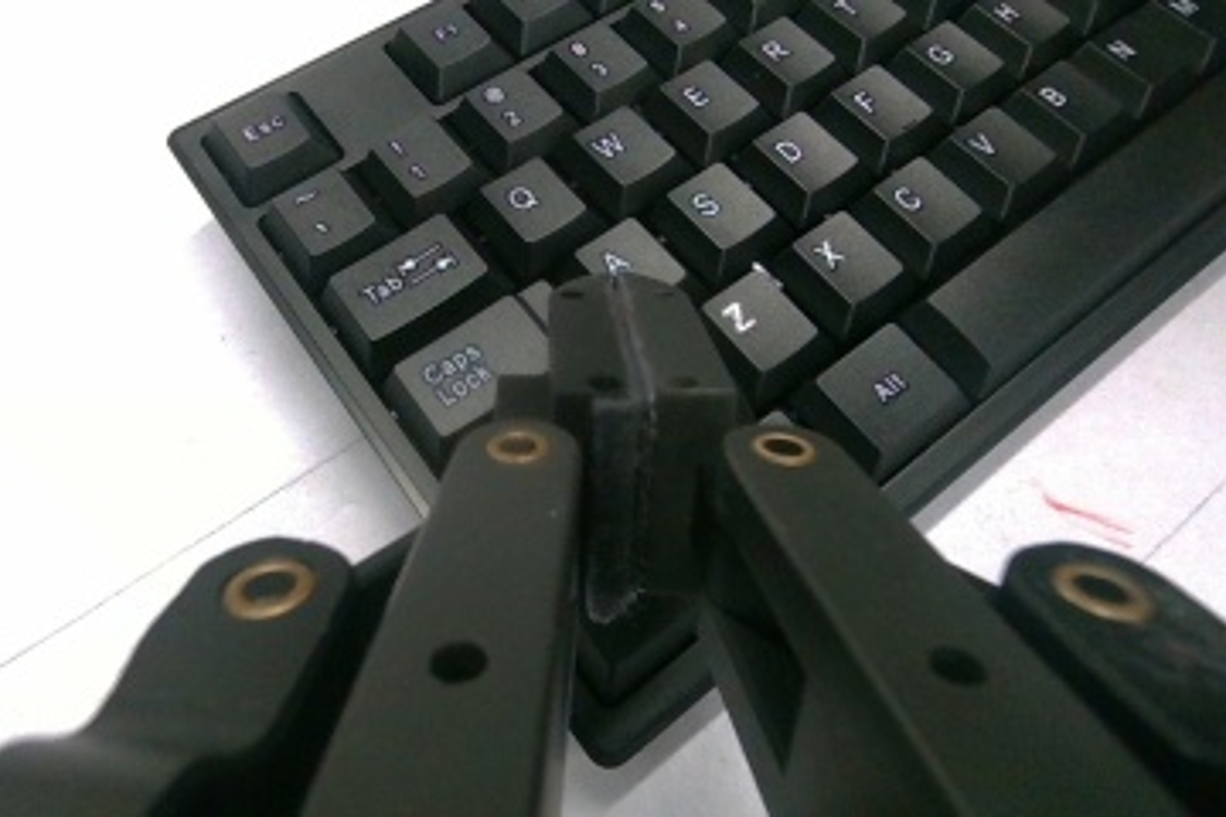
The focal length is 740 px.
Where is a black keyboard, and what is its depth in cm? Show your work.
Pixel: (928, 182)
Edge pixels: (243, 255), (1217, 255)
Apparent size = 1217 - 243 = 974 px
Real size: about 16.1 cm
Depth = focal length * real size / apparent size = 740 * 16.1 / 974 = 12.2 cm
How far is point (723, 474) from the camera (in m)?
0.072
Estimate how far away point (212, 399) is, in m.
0.127
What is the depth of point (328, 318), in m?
0.116
